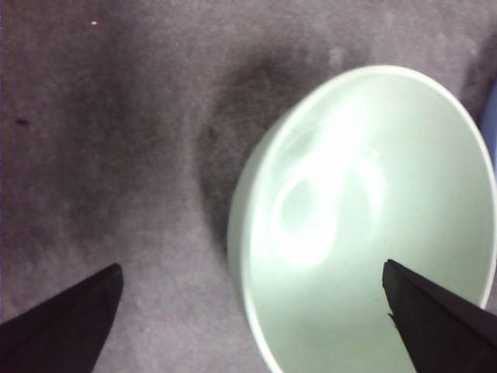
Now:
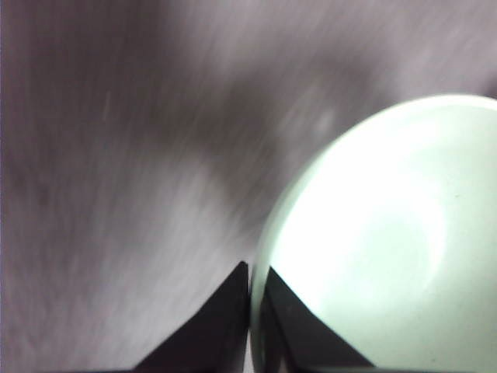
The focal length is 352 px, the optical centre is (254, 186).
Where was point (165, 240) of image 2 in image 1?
[176, 183]
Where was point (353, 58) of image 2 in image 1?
out of view
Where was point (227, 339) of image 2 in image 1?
on the gripper
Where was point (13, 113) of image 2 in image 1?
out of view
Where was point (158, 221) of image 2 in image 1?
[167, 161]
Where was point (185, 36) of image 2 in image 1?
out of view
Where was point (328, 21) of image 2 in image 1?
out of view
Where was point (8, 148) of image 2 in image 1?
out of view
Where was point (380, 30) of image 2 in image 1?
out of view
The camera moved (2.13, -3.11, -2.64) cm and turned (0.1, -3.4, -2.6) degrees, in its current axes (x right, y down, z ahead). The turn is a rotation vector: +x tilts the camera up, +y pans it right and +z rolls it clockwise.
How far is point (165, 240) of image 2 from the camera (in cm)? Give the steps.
Match in image 1: (176, 183)
Lens distortion: small
Corrected for the turn = (176, 183) rotated by (-0.1, 3.4, 2.6) degrees = (198, 181)
Disparity in y = 181 - 240 = -59 px
Pixels from centre = 181 - 186 = -5 px
Depth = (focal length * move down - pixels from centre * move ahead) / disparity = (352 * (-3.11) - (-5) * (-2.64)) / (-59) = (-1094.72 - 13.2) / (-59) = -1107.92 / (-59) = 18.8 cm
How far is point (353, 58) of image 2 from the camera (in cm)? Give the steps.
Match in image 1: out of view, so can't triangulate
Depth: about 22.5 cm
